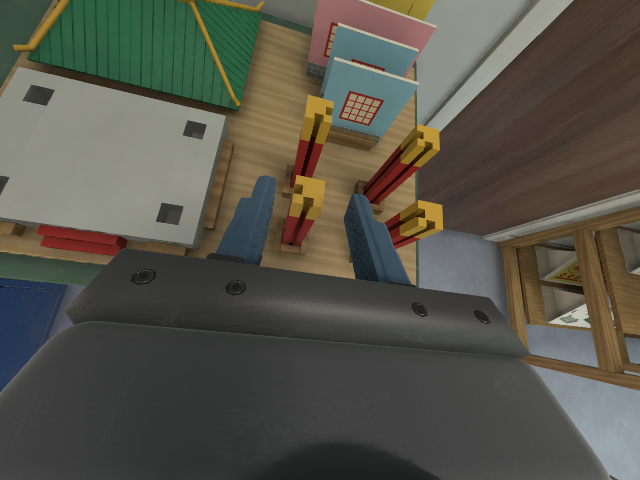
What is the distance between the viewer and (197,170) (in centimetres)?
27.6

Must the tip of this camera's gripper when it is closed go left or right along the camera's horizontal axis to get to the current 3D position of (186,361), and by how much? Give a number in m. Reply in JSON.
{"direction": "left", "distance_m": 0.019}

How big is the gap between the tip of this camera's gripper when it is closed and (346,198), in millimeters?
195

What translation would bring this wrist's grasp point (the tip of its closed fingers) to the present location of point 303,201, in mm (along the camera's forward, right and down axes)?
(23, -7, -2)

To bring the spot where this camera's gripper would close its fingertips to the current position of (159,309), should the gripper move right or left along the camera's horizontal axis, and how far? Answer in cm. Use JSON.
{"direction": "left", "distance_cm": 2.9}

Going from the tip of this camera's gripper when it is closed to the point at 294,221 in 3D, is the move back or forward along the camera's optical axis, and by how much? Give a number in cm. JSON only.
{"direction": "forward", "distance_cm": 5.7}

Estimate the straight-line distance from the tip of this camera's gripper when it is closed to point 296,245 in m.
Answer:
0.14

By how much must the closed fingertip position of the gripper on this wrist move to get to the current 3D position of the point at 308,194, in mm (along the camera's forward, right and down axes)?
(22, -3, -7)

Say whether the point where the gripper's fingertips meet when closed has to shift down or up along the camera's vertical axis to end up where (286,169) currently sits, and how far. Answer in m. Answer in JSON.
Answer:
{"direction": "up", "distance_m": 0.066}

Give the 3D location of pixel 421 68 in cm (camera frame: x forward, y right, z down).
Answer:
(49.1, 21.1, -35.6)

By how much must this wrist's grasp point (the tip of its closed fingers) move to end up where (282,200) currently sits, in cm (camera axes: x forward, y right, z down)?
(16.6, -4.5, -2.7)

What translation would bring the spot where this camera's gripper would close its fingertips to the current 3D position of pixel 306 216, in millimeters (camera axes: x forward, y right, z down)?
(42, -6, 7)

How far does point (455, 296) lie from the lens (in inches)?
2.96

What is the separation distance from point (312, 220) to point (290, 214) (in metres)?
0.02

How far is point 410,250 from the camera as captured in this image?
339 mm

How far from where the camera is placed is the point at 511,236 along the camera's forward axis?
1.32 meters

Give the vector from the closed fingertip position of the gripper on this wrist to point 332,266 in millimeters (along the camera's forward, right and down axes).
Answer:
(158, 21, 60)

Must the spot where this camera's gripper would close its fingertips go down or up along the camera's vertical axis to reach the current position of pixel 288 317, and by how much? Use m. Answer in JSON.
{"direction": "down", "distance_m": 0.044}

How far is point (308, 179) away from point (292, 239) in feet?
0.40
